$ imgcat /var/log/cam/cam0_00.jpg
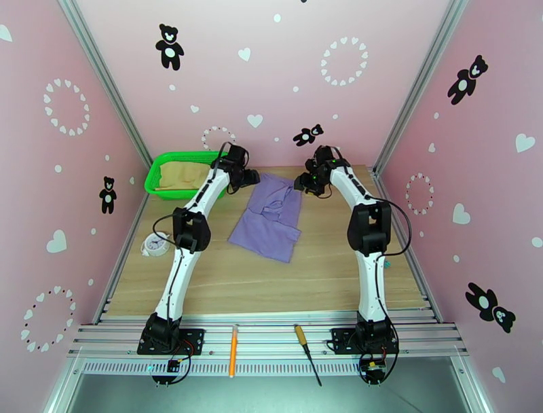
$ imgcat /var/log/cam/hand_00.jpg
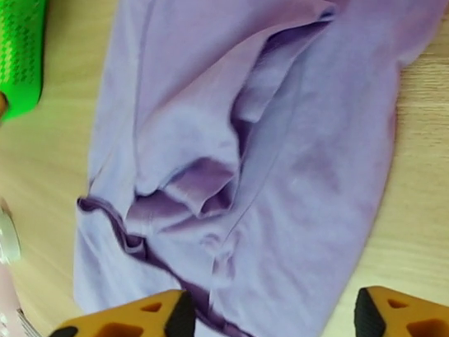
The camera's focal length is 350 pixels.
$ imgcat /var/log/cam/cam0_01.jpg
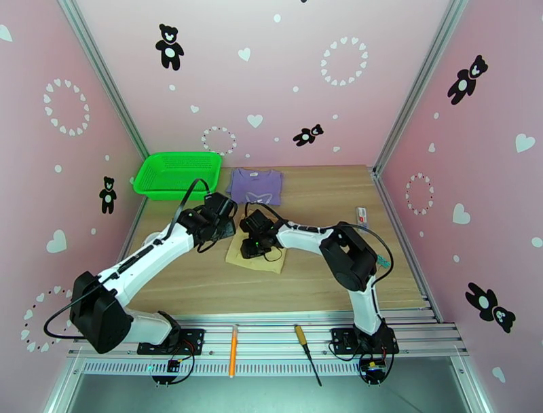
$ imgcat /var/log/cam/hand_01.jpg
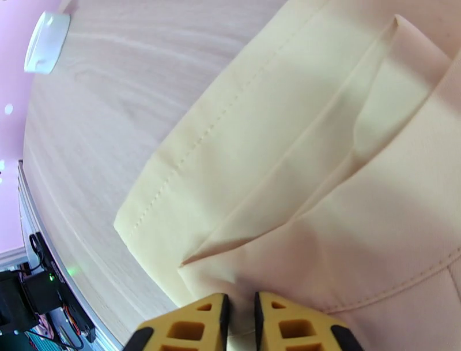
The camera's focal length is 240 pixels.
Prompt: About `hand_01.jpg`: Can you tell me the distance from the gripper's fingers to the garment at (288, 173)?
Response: About 5.5 centimetres.

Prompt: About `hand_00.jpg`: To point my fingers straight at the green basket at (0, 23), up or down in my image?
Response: That's a move up.

